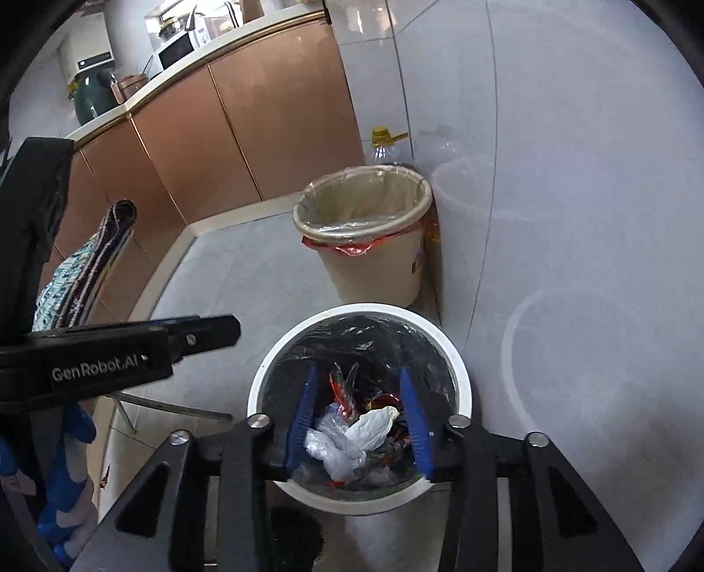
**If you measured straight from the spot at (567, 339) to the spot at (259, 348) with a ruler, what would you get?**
26.0 in

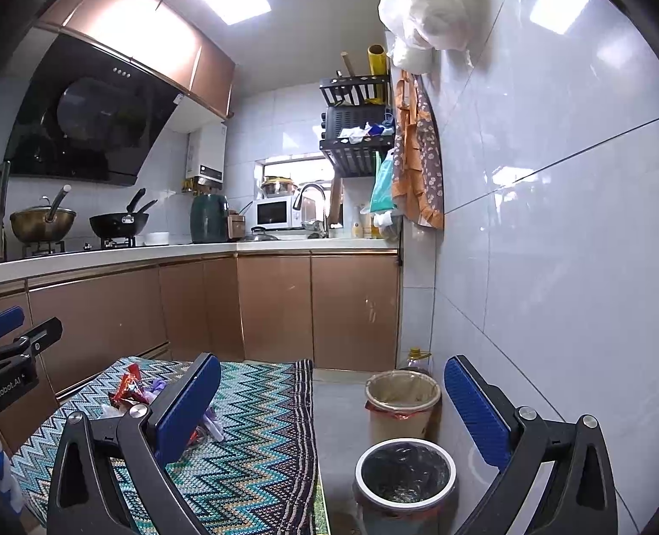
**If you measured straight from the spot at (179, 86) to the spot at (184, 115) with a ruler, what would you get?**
12.9 in

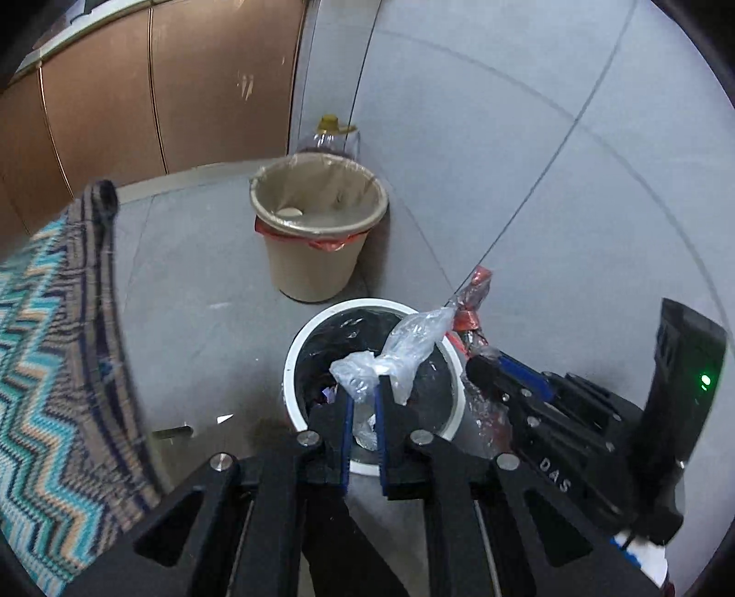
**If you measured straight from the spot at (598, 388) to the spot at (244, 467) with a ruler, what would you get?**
9.0 in

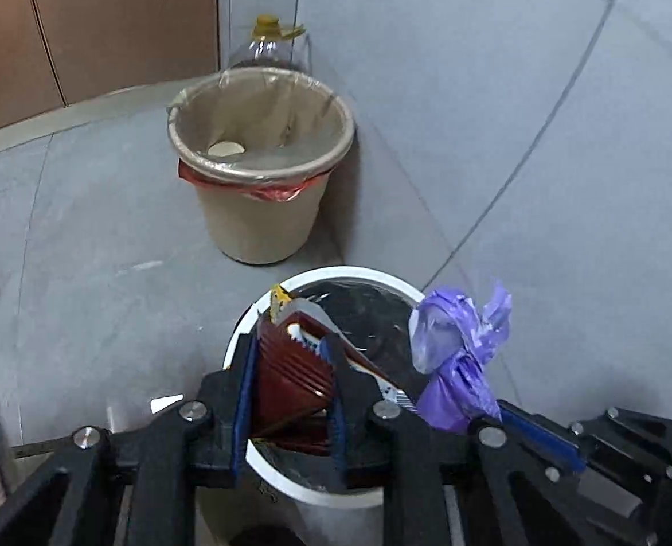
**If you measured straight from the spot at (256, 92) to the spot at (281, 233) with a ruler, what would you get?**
9.9 in

